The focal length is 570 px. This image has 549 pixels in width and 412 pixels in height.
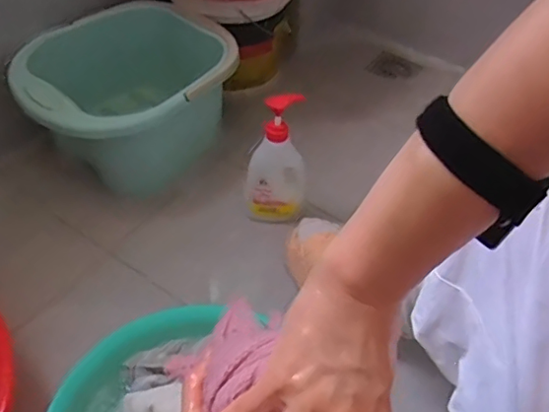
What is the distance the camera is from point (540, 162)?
266 millimetres

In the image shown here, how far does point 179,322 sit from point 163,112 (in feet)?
1.176

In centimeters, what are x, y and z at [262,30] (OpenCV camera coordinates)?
(-2.4, -35.0, 112.8)

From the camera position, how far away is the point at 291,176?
938 millimetres

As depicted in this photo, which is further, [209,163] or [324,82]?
[324,82]

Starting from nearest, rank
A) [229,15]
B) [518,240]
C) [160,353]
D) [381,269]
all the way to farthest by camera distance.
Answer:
[381,269], [518,240], [160,353], [229,15]

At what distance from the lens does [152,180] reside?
1.047 metres

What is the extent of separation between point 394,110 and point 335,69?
6.72 inches

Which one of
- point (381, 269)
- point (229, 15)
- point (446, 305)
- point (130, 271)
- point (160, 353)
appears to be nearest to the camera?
point (381, 269)

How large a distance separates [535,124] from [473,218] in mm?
55

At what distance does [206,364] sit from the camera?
1.439ft

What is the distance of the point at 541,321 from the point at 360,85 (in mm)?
957

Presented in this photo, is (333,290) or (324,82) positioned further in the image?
(324,82)

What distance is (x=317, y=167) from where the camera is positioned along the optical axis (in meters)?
1.158

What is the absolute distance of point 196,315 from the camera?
2.452ft

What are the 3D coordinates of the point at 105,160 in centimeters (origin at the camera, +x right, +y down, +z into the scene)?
(-30.2, -8.2, 102.0)

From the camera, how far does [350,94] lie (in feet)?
4.108

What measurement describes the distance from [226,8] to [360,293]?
34.25 inches

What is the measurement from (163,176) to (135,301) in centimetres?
25.3

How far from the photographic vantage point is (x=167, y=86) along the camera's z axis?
3.715 ft

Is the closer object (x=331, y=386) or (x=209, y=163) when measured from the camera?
(x=331, y=386)

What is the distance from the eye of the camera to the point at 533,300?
0.412m

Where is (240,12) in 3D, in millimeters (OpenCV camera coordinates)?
(-64, -368, 1080)
